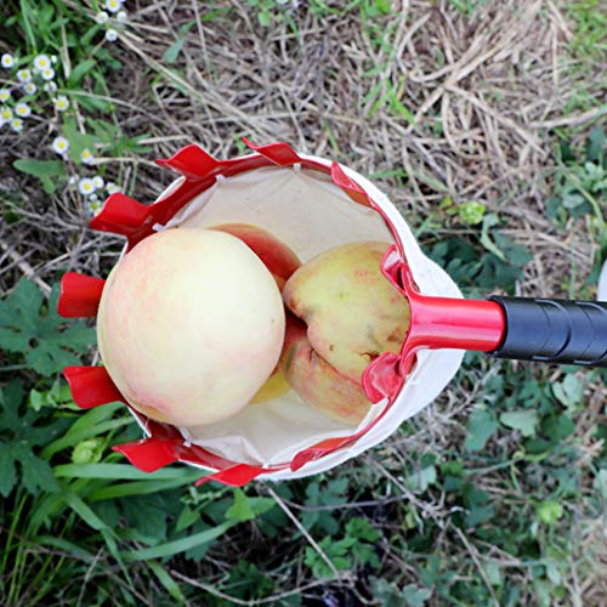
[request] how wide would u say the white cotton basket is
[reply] 14.3 cm.
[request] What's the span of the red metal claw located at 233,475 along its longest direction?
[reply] 2.9 cm.
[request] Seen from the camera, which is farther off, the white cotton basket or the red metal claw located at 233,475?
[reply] The white cotton basket.
